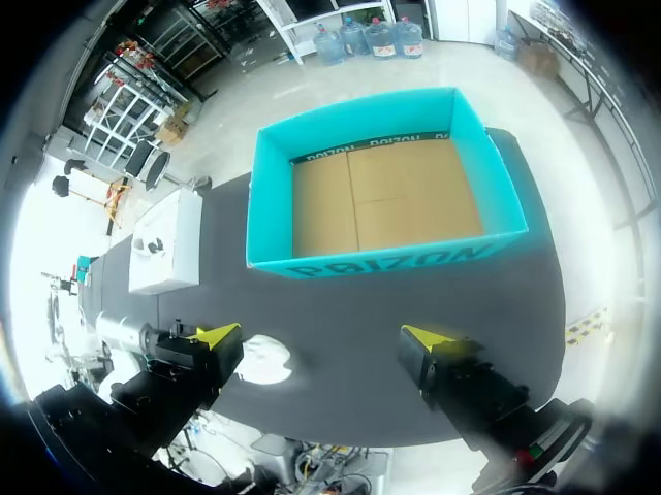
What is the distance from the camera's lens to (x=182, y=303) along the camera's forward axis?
1.886ft

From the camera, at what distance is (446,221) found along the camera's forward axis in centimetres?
36.4

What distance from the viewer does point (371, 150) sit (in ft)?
1.472

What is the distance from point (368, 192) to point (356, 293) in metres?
0.204

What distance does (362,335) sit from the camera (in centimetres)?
38.4

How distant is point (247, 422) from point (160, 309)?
50.6 centimetres

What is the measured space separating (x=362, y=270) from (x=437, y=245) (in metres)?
0.166

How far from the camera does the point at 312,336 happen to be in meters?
0.416

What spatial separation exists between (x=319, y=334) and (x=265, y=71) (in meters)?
3.145

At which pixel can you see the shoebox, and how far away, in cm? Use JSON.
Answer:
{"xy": [373, 258], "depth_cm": 27.4}

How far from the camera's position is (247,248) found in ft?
1.040

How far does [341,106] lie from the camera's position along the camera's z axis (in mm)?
334

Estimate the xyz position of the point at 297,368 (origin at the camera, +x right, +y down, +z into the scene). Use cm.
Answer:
(-5.5, 25.0, 41.1)

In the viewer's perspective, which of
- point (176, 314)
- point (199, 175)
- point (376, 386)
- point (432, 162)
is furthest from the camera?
point (199, 175)

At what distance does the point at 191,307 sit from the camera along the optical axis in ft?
1.818

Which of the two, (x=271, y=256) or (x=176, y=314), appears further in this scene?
(x=176, y=314)

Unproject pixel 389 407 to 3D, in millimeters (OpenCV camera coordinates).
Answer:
(129, 308, 330)

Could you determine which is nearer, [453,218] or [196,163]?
[453,218]
